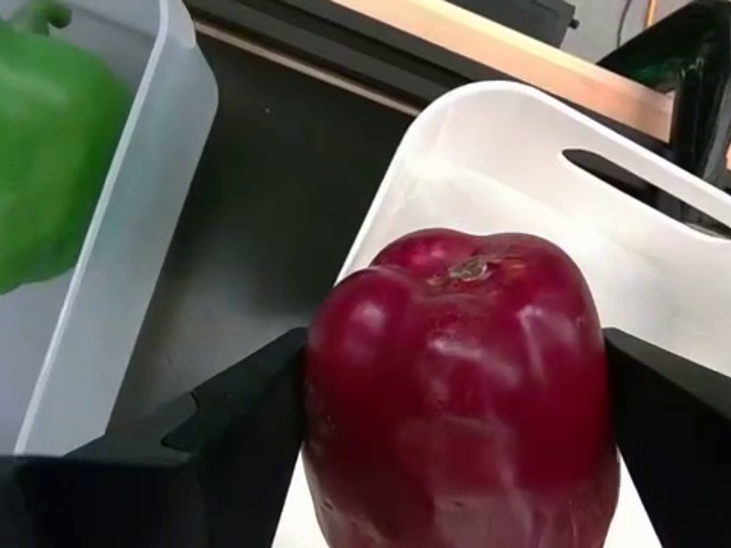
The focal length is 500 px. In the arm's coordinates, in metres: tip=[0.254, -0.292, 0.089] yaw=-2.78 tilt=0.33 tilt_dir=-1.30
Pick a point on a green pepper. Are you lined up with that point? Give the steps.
Green pepper: pixel (31, 98)
Spot straight below the gripper: (467, 357)
Offset right in the image ≈ -0.104 m
Offset up in the image ≈ 0.060 m
Image right, in the arm's axes = (cos(yaw), sin(yaw)) = (cos(-2.78), sin(-2.78)) = (-0.935, -0.354)
Image up, in the arm's axes = (-sin(yaw), cos(yaw)) = (0.354, -0.935)
Move = offset right × image right + offset up × image up = -0.104 × (-0.935, -0.354) + 0.060 × (0.354, -0.935) = (0.118, -0.019) m
Target = tip + move = (0.254, -0.292) + (0.118, -0.019) = (0.372, -0.311) m
Distance to move = √(0.118² + (-0.019)²) = 0.120 m
Lined up (within 0.02 m)? 0.120 ≥ 0.02, so no
